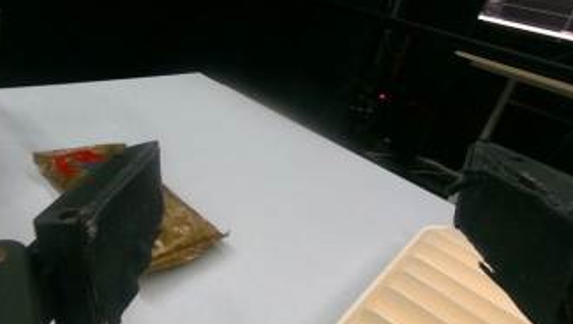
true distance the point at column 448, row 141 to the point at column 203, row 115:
67 inches.
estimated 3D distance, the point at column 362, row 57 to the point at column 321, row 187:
57 inches.
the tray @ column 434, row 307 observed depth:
10 inches.
